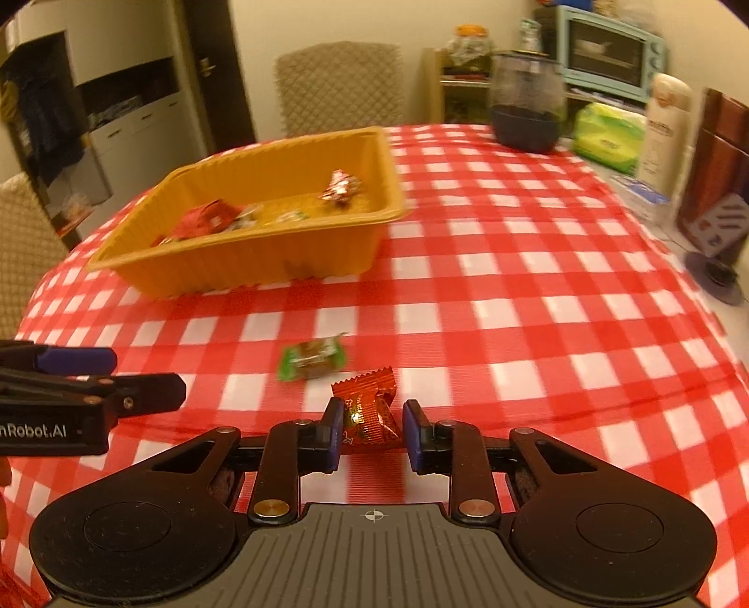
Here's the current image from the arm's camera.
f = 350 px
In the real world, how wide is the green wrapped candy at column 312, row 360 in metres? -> approx. 0.023 m
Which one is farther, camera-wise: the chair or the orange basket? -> the chair
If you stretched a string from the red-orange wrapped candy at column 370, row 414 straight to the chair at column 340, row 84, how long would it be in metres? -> approx. 1.204 m
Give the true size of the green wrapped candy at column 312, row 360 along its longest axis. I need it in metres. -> approx. 0.041 m
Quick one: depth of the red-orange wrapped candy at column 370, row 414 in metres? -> approx. 0.132 m
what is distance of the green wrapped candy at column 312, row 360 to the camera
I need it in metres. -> approx. 0.201 m
